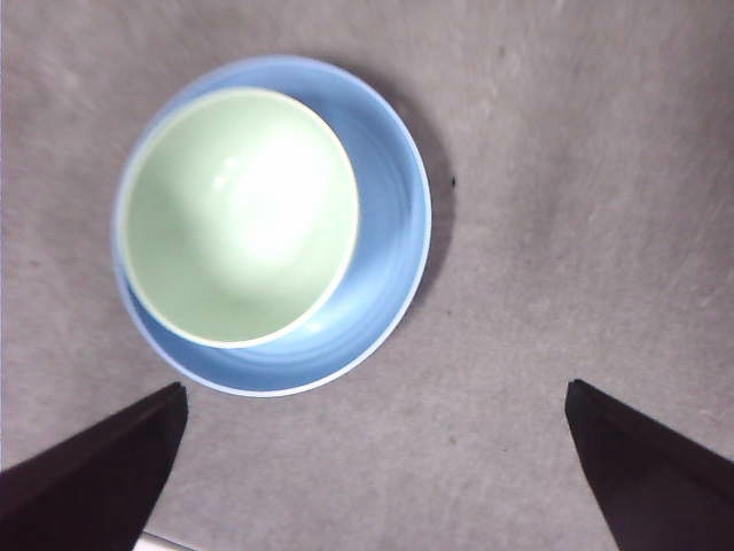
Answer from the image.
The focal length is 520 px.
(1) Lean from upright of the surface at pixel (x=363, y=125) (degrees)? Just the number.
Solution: 49
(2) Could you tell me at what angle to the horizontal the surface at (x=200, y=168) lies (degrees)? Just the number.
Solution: 73
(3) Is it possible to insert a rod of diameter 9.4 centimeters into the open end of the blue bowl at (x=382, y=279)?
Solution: yes
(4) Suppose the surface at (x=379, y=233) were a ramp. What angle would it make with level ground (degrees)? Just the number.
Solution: 9
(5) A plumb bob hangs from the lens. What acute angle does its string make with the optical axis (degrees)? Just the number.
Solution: 15
